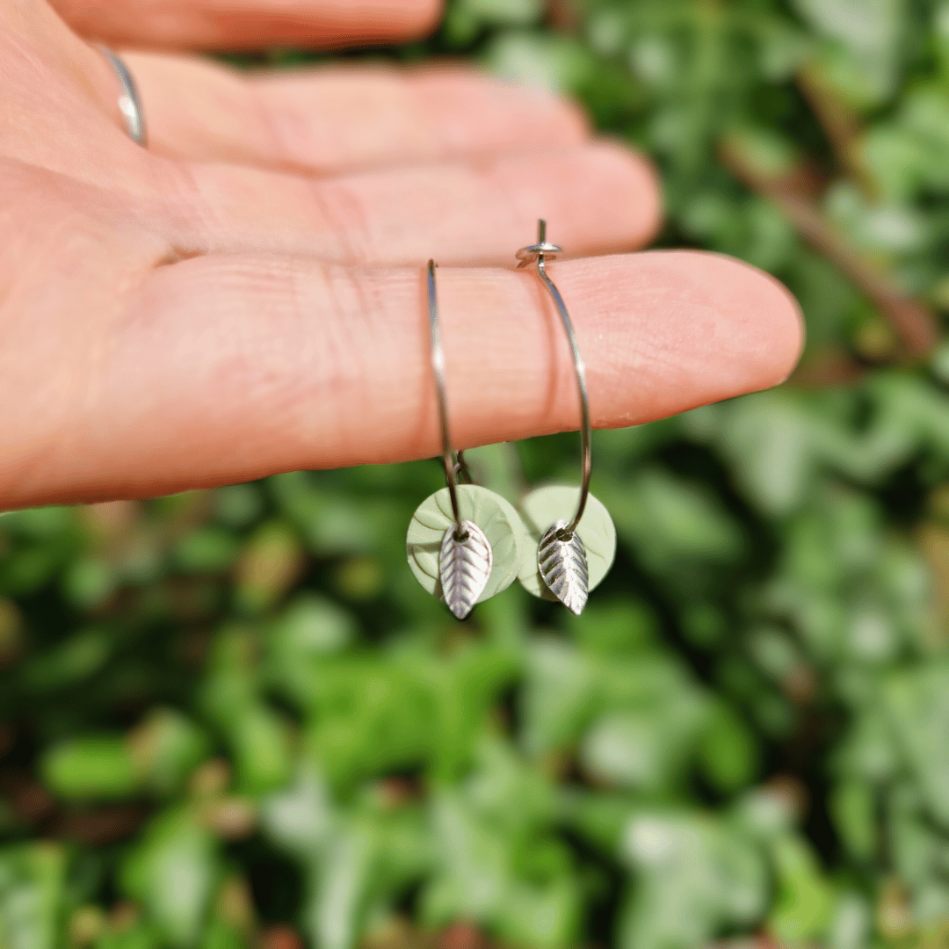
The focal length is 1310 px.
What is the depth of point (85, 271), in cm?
11.0
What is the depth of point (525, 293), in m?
0.119
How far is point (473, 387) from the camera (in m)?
0.113
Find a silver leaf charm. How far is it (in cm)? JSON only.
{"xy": [464, 568], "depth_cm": 11.7}
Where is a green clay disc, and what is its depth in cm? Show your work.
Location: (470, 510)
Edge pixels: (405, 538), (524, 534)
Span in pixels = √((524 − 405)² + (538 − 534)²) = 119 px
True span ≈ 1.1 cm
Distance = focal length × true span ÷ span in pixels = 1310 × 1.1 ÷ 119 = 12.1 cm
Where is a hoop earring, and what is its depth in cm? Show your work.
Location: (568, 531)
Edge pixels: (542, 220), (579, 613)
Span in pixels = √((579 − 542)² + (613 − 220)²) = 395 px
True span ≈ 3.7 cm
Distance = focal length × true span ÷ span in pixels = 1310 × 3.7 ÷ 395 = 12.3 cm
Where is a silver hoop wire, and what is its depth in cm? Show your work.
Location: (579, 367)
Edge pixels: (542, 220), (570, 535)
Span in pixels = √((570 − 542)² + (535 − 220)²) = 316 px
True span ≈ 3.0 cm
Distance = focal length × true span ÷ span in pixels = 1310 × 3.0 ÷ 316 = 12.4 cm
